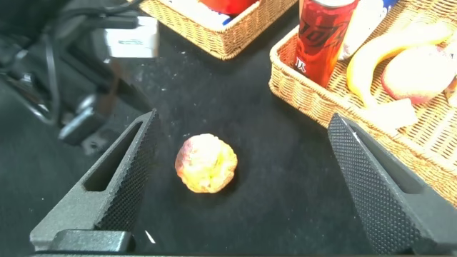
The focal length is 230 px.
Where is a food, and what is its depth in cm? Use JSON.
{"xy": [207, 160], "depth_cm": 28.6}
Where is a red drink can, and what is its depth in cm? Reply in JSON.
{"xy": [325, 13], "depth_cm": 23.3}
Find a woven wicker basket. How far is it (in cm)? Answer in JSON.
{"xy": [410, 142], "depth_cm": 24.0}
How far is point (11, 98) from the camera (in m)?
0.450
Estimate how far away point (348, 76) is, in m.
0.340
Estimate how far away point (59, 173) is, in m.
0.356
